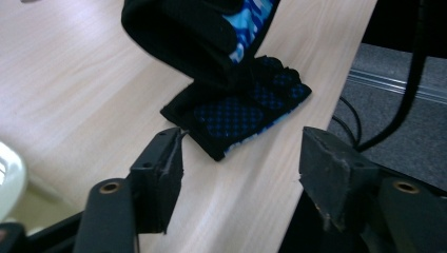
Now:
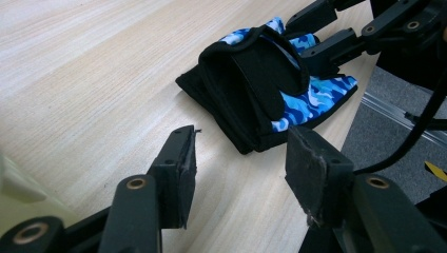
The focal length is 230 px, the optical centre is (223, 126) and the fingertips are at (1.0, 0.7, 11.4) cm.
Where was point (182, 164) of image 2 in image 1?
[161, 168]
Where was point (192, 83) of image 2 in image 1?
[172, 113]
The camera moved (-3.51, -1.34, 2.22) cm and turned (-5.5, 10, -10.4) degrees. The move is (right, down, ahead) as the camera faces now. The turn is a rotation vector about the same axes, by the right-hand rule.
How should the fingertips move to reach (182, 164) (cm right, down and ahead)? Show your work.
In image 1: (161, 168)
Lens distortion: small
Without the rotation = (161, 168) rotated by (5.5, -10, 10.4) degrees = (111, 131)
Disparity in x = 111 − 182 = -71 px
Pixels from centre = 111 − 223 = -112 px
Depth = (focal length × move right − pixels from centre × move ahead) ÷ disparity = (230 × (-3.51) − (-112) × 2.22) ÷ (-71) = (-807.3 − (-248.64)) ÷ (-71) = -558.66 ÷ (-71) = 7.9 cm
Right of the camera = (x − centre x) × depth ÷ focal length = (182 − 223) × 7.9 ÷ 230 = -1.4 cm
Down from the camera = (y − centre y) × depth ÷ focal length = (164 − 126) × 7.9 ÷ 230 = 1.3 cm
Offset = (right, down, depth) − fingertips = (-1.4, 1.3, 7.9) − (1.0, 0.7, 11.4) = (-2.4, 0.6, -3.5) cm
Between the fingers? maybe
